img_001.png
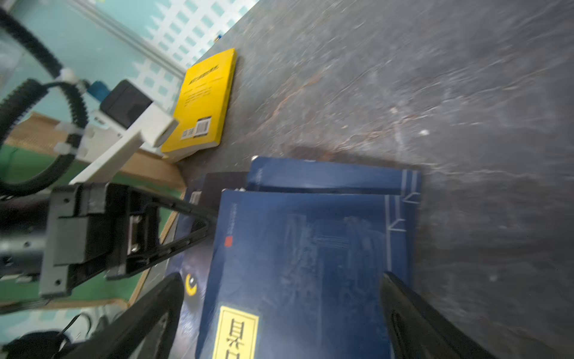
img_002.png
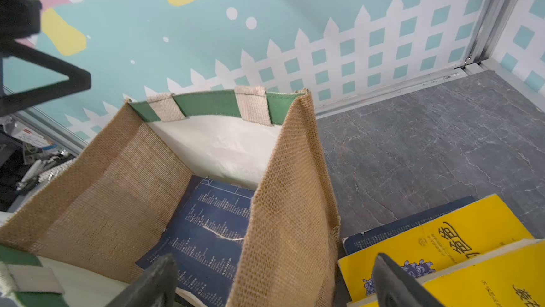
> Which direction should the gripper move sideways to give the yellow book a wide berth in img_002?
left
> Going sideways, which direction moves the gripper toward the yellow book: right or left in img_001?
left
